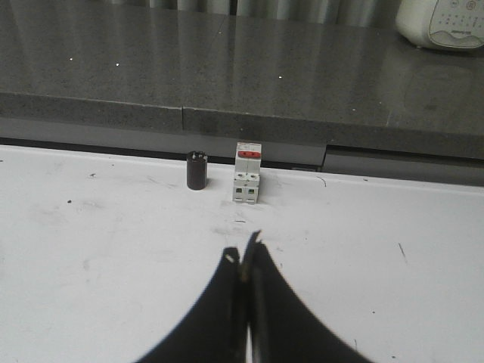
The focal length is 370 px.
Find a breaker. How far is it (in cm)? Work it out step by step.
Pixel: (249, 153)
Edge pixels: (245, 202), (249, 143)
Apparent span = √((249 - 245)² + (202 - 143)²) = 59 px
True span ≈ 8.4 cm
Distance = focal length × true span / apparent span = 370 × 8.4 / 59 = 52.7 cm
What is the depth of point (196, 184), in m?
0.545
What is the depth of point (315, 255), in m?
0.458
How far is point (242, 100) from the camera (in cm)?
59.1
